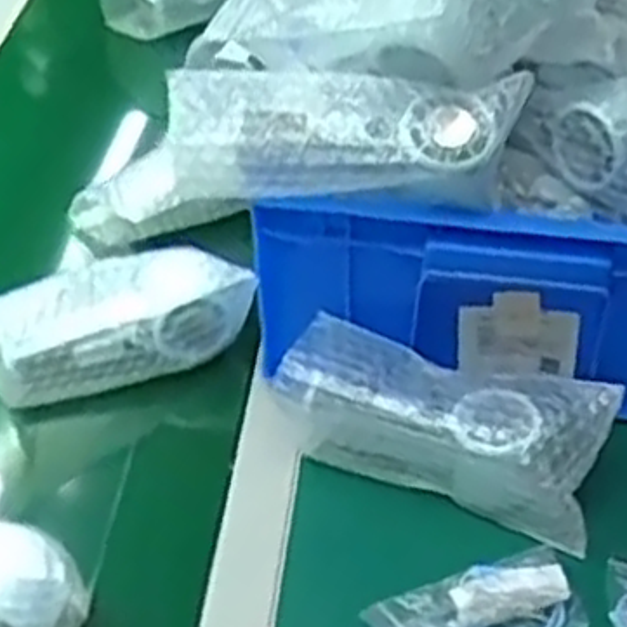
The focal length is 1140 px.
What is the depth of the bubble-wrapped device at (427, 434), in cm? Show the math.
Endpoints: (273, 380), (598, 459)
Physical size ≈ 21.8 cm
Size in pixels = √((598 - 273)² + (459 - 380)²) = 334 px
Distance = focal length × physical size / size in pixels = 1140 × 21.8 / 334 = 74.4 cm
